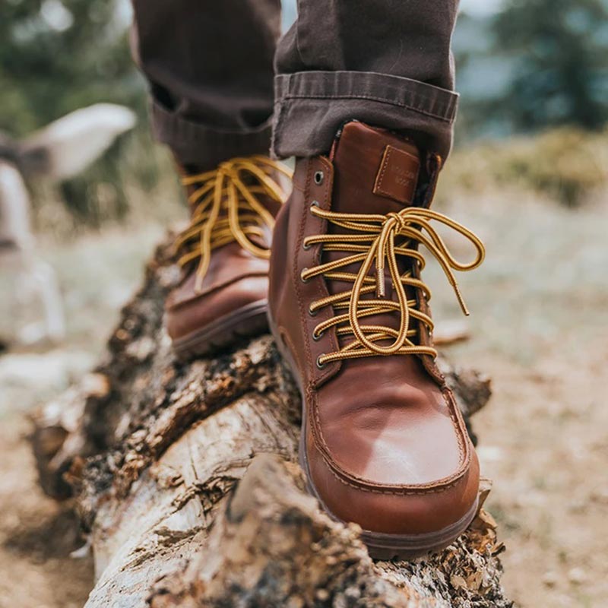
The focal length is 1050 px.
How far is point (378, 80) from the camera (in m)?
0.724
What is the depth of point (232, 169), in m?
0.947
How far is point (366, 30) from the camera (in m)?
0.730
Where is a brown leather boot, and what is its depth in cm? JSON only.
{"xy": [372, 343], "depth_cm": 72.3}
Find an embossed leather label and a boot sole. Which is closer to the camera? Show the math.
Embossed leather label: pixel (397, 175), depth ≈ 74.1 cm
Boot sole: pixel (368, 536), depth ≈ 66.6 cm
Depths: 66.6 < 74.1
Closer: boot sole
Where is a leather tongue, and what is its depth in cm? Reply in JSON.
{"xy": [371, 191], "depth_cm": 74.5}
